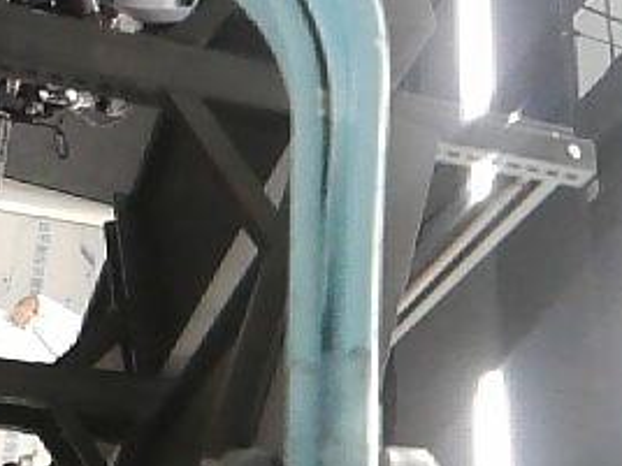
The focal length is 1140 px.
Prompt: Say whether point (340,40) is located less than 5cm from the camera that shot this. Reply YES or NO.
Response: NO.

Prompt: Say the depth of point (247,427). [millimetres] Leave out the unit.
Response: 1025

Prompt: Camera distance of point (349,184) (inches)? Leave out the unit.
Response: 4

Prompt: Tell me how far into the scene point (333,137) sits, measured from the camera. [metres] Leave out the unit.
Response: 0.10

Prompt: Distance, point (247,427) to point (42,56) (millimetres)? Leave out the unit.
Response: 423

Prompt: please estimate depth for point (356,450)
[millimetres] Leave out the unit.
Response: 114

